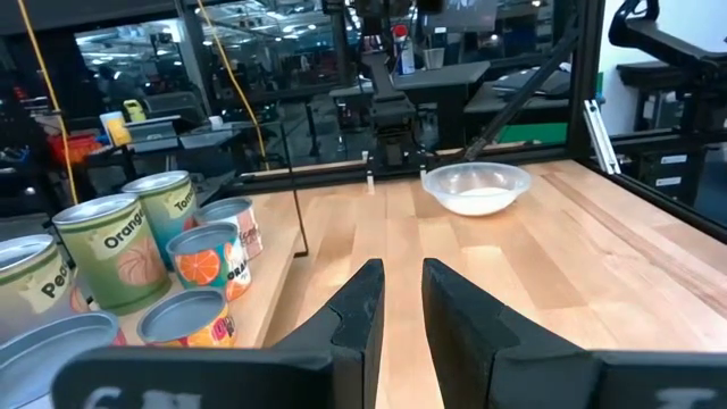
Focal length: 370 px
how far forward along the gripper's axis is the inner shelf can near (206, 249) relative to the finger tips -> Approximately 18.9cm.
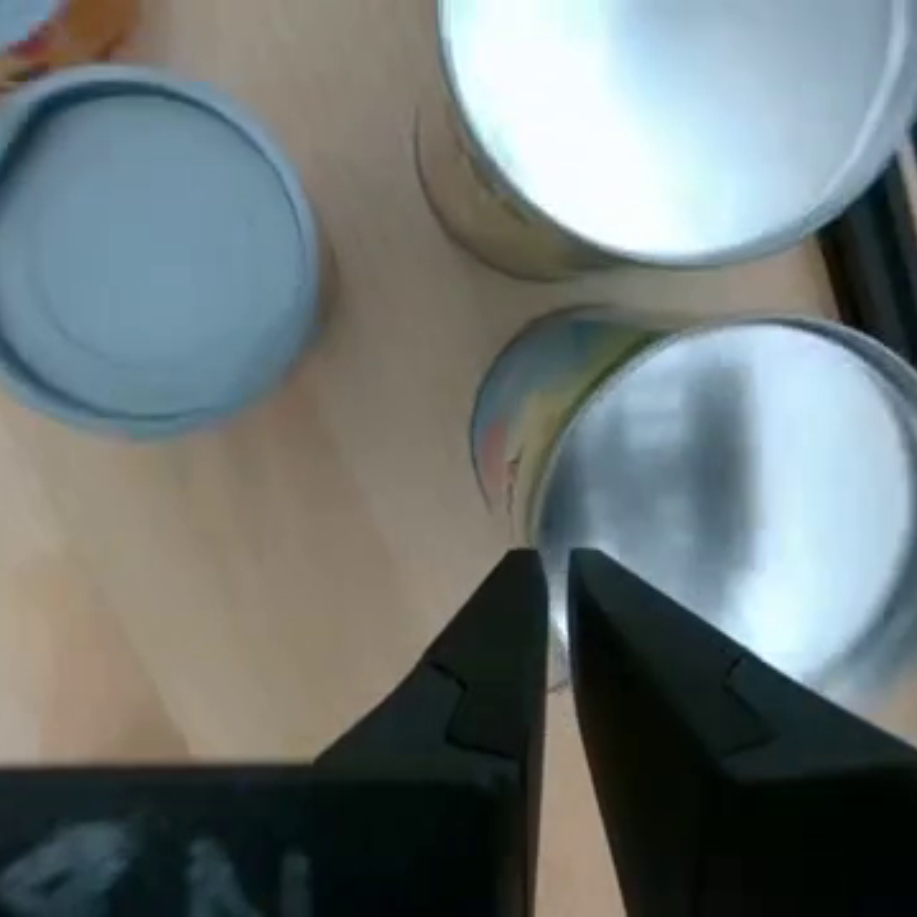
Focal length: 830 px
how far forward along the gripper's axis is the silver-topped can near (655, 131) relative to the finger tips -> Approximately 2.0cm.
